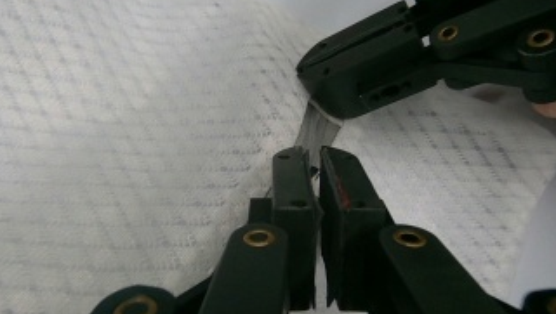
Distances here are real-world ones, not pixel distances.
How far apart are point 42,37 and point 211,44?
5.8cm

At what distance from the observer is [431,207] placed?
13.7cm

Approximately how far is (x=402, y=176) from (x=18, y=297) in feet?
0.415

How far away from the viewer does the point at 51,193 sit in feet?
0.374

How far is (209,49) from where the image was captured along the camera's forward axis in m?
0.143

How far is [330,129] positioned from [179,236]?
64mm

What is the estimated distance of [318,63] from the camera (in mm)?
124

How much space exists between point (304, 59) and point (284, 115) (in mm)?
20

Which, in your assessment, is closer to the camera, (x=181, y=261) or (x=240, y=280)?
(x=240, y=280)

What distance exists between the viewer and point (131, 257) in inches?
4.37

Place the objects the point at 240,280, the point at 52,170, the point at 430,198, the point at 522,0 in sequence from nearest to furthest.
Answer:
the point at 240,280
the point at 522,0
the point at 52,170
the point at 430,198

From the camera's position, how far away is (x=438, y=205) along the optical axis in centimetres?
13.8

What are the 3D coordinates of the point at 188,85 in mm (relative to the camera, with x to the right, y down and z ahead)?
(-32, -26, 137)

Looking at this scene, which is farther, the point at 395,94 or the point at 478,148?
the point at 478,148

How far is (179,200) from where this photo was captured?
120 millimetres

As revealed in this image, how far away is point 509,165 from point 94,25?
162 mm

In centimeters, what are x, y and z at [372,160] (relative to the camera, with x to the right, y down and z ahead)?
(3.5, 0.1, 13.8)

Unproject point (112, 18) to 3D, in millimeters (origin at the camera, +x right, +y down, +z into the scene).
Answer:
(-62, -52, 140)

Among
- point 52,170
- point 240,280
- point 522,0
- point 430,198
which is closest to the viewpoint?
point 240,280

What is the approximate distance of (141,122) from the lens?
12.9cm

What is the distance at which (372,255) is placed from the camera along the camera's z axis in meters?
0.068

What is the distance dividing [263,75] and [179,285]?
7.8 cm

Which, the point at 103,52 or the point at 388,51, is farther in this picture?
the point at 103,52
